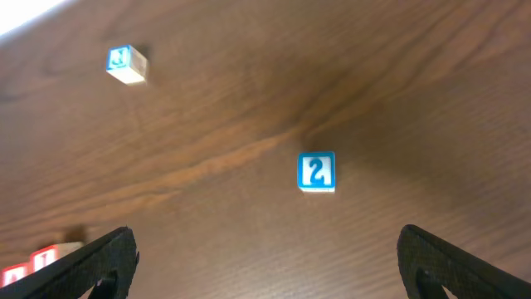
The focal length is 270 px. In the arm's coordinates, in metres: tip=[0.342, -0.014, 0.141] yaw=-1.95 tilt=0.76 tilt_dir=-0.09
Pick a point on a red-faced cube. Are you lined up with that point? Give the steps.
Red-faced cube: pixel (48, 254)
Where the gripper would land, going straight down: (308, 236)
Error right in the image ~ -0.249 m
Error up in the image ~ -0.020 m
Image right, in the arm's axes = (cos(yaw), sin(yaw)) = (cos(-1.95), sin(-1.95)) = (-0.370, -0.929)
Image up, in the arm's axes = (-sin(yaw), cos(yaw)) = (0.929, -0.370)
Move = error right * image right + error up * image up = -0.249 * (-0.370, -0.929) + (-0.020) * (0.929, -0.370) = (0.074, 0.239) m
Goal = tip + move = (0.342, -0.014) + (0.074, 0.239) = (0.416, 0.225) m
Length of the move = sqrt(0.074**2 + 0.239**2) = 0.250 m
Lined up (within 0.02 m)? 0.250 >= 0.02, so no
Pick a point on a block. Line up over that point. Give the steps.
Block: pixel (316, 169)
Where the gripper would land, going straight down: (308, 236)
Error right in the image ~ 0.013 m
Error up in the image ~ 0.052 m
Image right, in the arm's axes = (cos(yaw), sin(yaw)) = (cos(-1.95), sin(-1.95)) = (-0.370, -0.929)
Image up, in the arm's axes = (-sin(yaw), cos(yaw)) = (0.929, -0.370)
Move = error right * image right + error up * image up = 0.013 * (-0.370, -0.929) + 0.052 * (0.929, -0.370) = (0.043, -0.031) m
Goal = tip + move = (0.342, -0.014) + (0.043, -0.031) = (0.385, -0.045) m
Length of the move = sqrt(0.043**2 + (-0.031)**2) = 0.053 m
Lined up before the move (within 0.02 m)? 0.053 >= 0.02, so no
